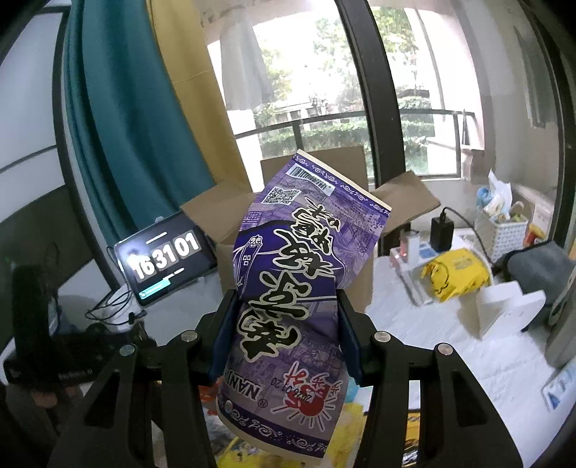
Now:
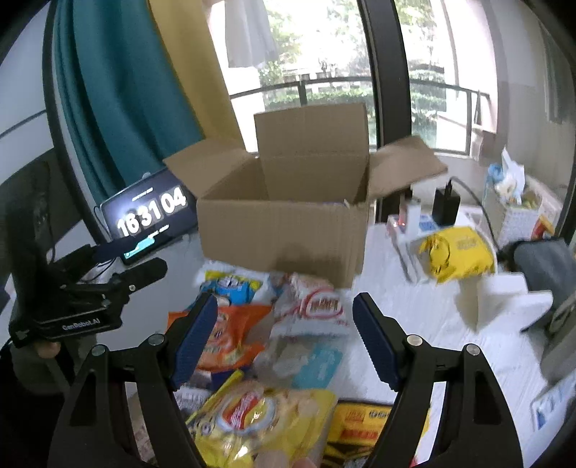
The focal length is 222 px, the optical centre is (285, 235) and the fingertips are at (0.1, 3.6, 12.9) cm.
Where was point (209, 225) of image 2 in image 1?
[229, 268]
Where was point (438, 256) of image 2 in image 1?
[438, 278]
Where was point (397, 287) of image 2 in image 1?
[404, 311]
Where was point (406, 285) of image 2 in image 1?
[412, 308]
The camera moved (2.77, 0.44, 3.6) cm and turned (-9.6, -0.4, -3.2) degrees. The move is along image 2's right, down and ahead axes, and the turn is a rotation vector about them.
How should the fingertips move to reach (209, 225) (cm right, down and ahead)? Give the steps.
Match in image 1: (229, 268)
Lens distortion: too large to triangulate
Depth ≈ 34.8 cm
Right of the camera ≈ -12.4 cm
Down from the camera ≈ -1.7 cm
Offset = (right, down, depth) − fingertips = (-12.4, -1.7, 34.8) − (0.1, 3.6, 12.9) = (-12.5, -5.3, 21.9) cm
Between the fingers? no
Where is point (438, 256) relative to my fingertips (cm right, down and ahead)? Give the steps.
Match in image 1: (438, 278)
Lens distortion: too large to triangulate
Depth ≈ 24.8 cm
Right of the camera ≈ 20.7 cm
Down from the camera ≈ 2.8 cm
Offset = (right, down, depth) − fingertips = (20.7, 2.8, 24.8) − (0.1, 3.6, 12.9) = (20.6, -0.8, 11.9) cm
Between the fingers? no
